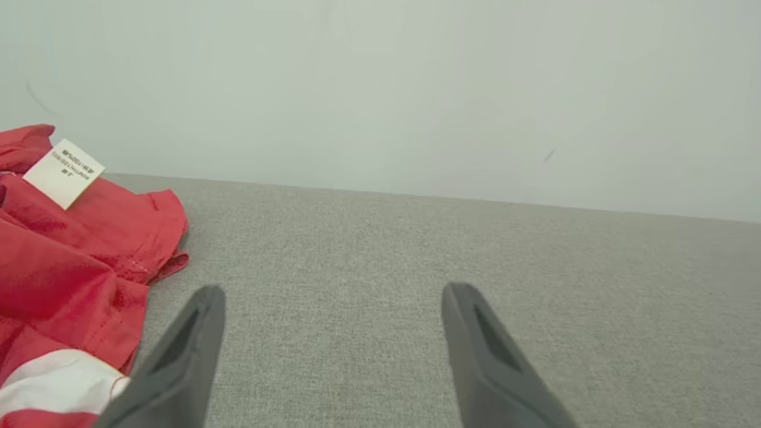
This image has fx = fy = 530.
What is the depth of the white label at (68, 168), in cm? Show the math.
Actual size ≈ 3.2 cm
Edges: (44, 193), (84, 152)
Apparent size = √((84 - 44)² + (193 - 152)²) = 57 px
Distance = focal length × actual size / apparent size = 530 × 3.2 / 57 = 29.8 cm
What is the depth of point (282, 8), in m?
0.562
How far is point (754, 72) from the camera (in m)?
0.574
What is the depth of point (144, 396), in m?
0.079
